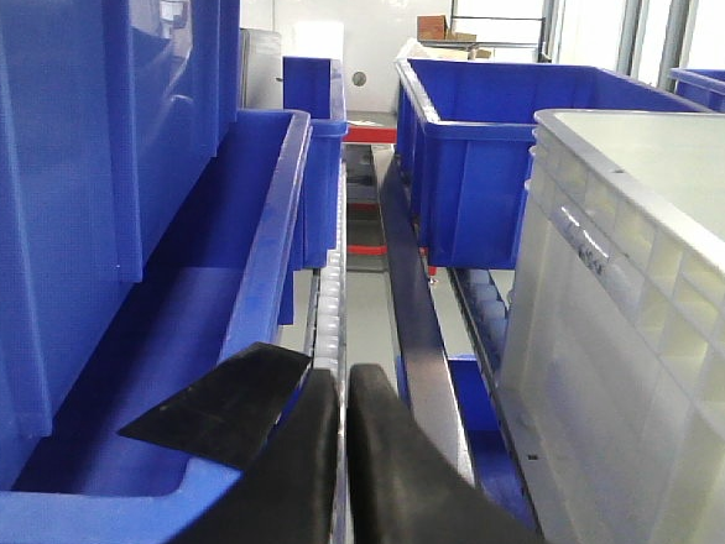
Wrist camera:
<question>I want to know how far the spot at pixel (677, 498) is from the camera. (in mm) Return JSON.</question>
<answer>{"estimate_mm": 237}</answer>
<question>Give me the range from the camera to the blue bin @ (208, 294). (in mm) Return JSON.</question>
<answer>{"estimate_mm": 583}</answer>
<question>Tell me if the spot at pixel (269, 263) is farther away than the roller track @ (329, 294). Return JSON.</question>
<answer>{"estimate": false}</answer>
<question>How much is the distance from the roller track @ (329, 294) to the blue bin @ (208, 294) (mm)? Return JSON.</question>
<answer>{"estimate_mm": 126}</answer>
